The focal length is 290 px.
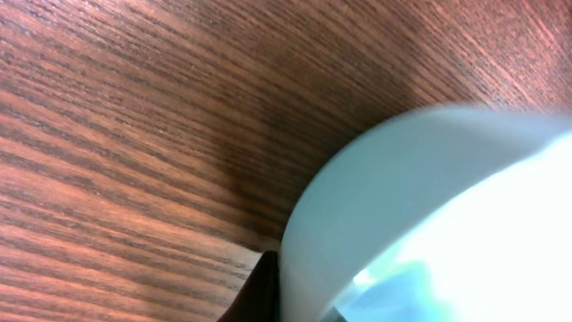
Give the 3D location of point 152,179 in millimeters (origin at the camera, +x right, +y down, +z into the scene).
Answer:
(-36, 5, 79)

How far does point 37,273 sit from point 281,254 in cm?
7.2

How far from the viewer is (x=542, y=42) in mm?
87

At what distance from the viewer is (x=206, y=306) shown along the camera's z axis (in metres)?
0.11

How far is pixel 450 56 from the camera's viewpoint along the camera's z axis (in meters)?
0.08

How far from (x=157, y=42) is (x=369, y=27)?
51 millimetres

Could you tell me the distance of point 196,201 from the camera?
0.09 m

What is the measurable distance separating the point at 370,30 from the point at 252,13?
0.098ft

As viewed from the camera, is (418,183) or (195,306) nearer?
(418,183)

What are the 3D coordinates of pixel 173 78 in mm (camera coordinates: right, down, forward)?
(-26, -19, 68)

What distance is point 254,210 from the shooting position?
0.09 metres

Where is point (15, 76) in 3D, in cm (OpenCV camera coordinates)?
(-5.7, -1.8, 6.1)

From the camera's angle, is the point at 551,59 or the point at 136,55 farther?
the point at 551,59

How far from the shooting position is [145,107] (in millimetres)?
70

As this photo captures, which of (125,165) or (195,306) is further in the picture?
(195,306)

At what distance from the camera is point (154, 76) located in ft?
0.22

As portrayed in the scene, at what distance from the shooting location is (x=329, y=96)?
7.9 cm

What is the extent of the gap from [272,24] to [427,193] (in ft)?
0.17

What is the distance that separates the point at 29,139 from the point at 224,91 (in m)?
0.05

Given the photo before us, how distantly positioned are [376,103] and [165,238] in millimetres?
75

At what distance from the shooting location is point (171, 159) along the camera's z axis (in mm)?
78
